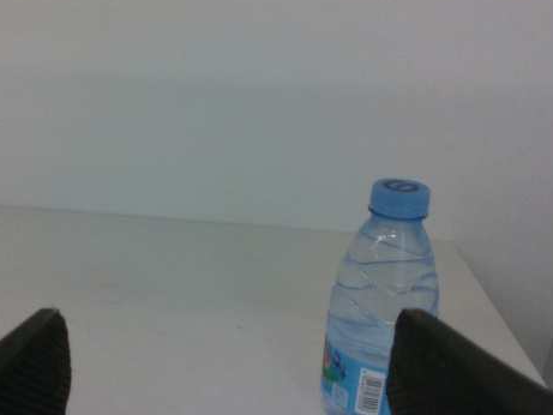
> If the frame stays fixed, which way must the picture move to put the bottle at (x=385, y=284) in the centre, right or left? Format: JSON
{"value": "left"}
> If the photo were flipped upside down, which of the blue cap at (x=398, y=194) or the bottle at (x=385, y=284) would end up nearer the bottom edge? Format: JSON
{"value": "the blue cap"}
